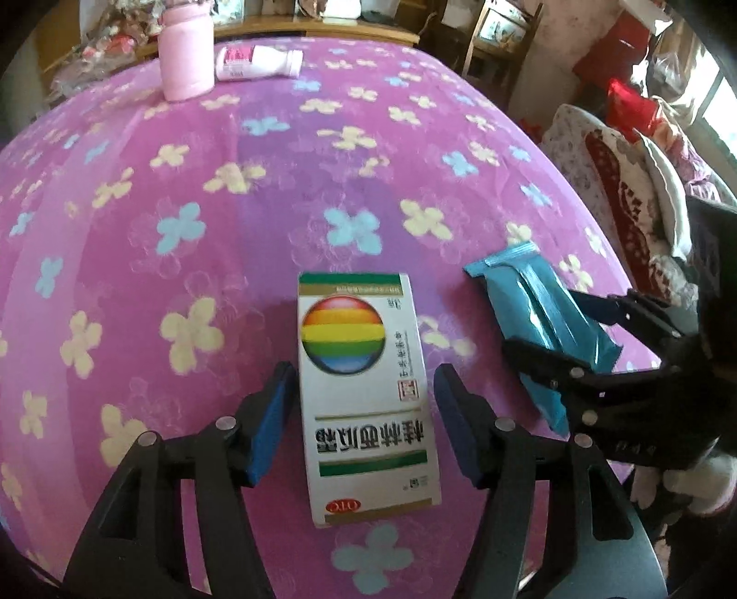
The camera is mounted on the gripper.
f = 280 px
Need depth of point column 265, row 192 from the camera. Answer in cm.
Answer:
That's 17.2 centimetres.
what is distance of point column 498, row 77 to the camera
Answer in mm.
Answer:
Approximately 1035 millimetres.
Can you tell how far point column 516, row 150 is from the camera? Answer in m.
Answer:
Close to 0.293 metres.
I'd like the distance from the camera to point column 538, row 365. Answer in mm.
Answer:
Around 120 millimetres.
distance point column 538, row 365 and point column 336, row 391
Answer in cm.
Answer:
Approximately 9.9 centimetres.
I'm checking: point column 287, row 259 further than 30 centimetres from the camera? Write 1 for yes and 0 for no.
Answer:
0
